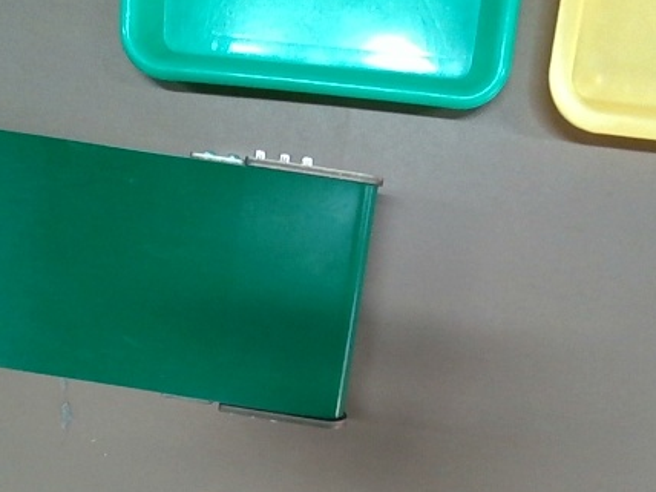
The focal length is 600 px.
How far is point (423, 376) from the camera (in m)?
0.44
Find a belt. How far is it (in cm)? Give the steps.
Position in the image: (98, 284)
Edge pixels: (84, 379), (116, 149)
Span in pixels = √((116 - 84)² + (379 - 149)²) = 232 px
Actual span ≈ 14.4 cm
Depth = focal length · actual span / span in pixels = 600 · 14.4 / 232 = 37.2 cm
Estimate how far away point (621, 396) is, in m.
0.44
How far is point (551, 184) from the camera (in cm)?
41.1
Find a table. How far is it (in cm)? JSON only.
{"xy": [587, 344], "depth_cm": 43.2}
